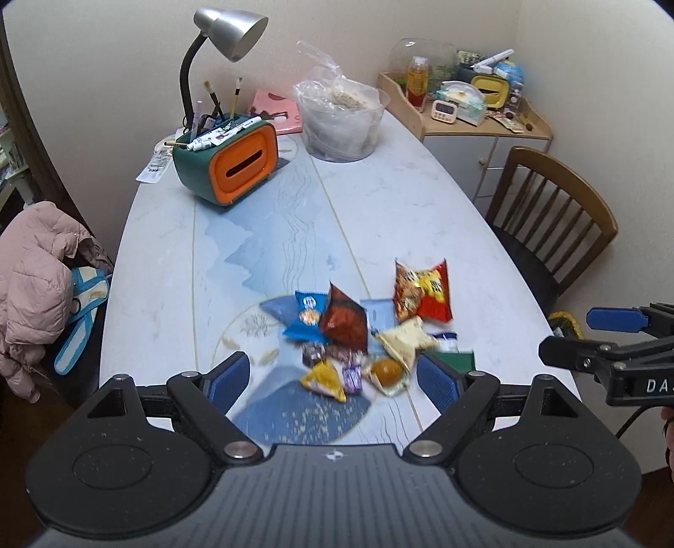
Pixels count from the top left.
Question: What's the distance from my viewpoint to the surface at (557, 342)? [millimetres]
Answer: 160 mm

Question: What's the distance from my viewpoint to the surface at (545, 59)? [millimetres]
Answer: 762 mm

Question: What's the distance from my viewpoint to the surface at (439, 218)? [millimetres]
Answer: 627 mm

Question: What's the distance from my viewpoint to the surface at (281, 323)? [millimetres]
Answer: 485 mm

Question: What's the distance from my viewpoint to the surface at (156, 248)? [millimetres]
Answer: 573 mm

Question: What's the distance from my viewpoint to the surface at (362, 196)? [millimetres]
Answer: 663 mm

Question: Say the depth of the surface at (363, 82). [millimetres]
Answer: 945 mm

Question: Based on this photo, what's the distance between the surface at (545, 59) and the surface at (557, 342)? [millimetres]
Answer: 1251 mm

